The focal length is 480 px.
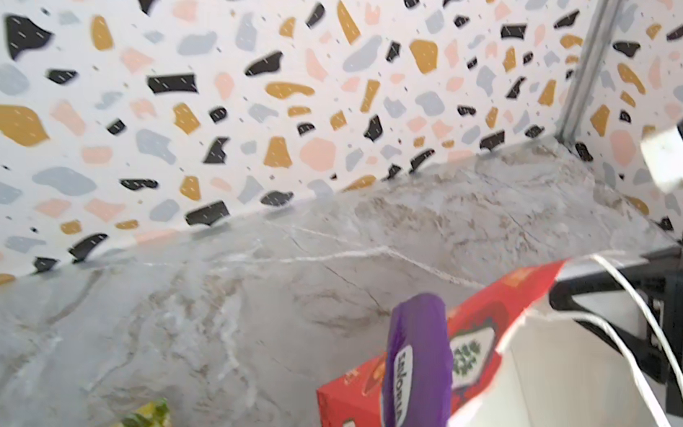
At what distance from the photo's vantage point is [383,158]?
78.7cm

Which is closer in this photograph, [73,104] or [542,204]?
[73,104]

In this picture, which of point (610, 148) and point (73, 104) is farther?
point (610, 148)

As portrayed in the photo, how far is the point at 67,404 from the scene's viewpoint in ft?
1.749

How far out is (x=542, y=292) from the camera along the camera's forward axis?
0.260 metres

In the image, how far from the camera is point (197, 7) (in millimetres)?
548

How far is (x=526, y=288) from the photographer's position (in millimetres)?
273

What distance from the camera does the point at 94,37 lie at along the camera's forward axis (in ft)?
1.739

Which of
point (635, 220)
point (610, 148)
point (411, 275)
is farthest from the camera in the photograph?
point (610, 148)

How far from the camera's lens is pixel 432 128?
0.785 metres

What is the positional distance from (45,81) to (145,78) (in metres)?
0.092

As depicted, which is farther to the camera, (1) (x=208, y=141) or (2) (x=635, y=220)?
(2) (x=635, y=220)

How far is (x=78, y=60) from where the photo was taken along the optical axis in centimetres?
53.9

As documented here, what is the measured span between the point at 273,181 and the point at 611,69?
603 mm

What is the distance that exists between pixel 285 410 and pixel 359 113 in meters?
0.390

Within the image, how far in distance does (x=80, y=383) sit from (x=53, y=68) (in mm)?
306

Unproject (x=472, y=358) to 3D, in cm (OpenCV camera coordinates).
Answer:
(7.3, 7.3, 25.8)

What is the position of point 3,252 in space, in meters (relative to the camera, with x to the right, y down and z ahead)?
(-0.400, 0.041, 0.640)

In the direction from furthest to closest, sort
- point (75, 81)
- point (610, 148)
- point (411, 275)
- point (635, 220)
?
1. point (610, 148)
2. point (635, 220)
3. point (411, 275)
4. point (75, 81)

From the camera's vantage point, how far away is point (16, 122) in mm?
554

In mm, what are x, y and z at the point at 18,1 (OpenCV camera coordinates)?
(-297, -187, 488)

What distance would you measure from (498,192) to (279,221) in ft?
1.139

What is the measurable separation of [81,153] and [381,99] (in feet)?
1.274
